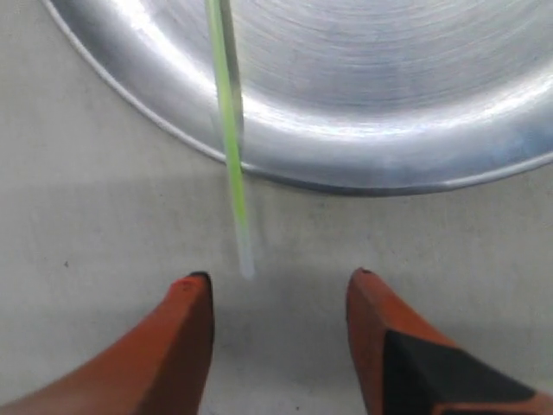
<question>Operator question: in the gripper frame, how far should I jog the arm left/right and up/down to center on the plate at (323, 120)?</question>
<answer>Right 0.015m, up 0.043m</answer>
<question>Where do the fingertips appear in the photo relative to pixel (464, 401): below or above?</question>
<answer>Above</answer>
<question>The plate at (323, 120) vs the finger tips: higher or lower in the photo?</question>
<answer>Higher</answer>
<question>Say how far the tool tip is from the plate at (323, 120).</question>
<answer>About 0.060m</answer>
